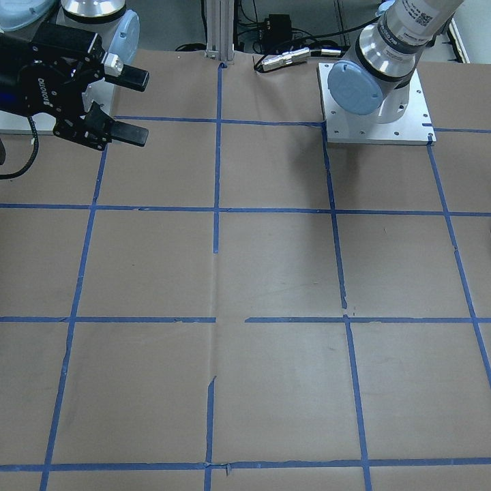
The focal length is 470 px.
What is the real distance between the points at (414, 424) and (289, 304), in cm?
28.6
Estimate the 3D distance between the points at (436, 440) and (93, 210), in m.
0.751
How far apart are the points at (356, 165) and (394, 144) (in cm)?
11.6
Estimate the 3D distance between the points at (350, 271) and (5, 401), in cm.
63.6
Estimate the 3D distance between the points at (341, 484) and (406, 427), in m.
0.143
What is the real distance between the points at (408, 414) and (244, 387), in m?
0.276
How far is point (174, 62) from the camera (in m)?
1.171
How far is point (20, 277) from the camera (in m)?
0.871
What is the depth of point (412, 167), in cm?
104.8
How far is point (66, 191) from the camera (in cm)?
97.6
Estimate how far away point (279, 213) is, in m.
0.975
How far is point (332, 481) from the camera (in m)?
0.728
